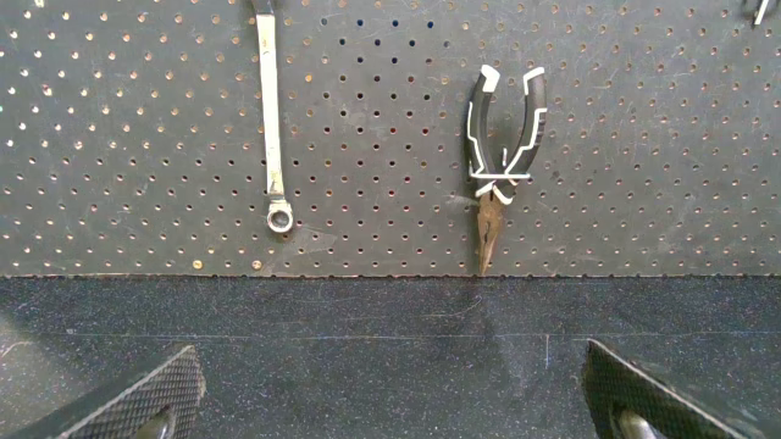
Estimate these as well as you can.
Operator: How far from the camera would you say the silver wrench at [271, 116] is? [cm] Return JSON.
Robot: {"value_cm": 29.9}
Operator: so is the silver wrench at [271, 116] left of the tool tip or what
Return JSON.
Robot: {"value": true}
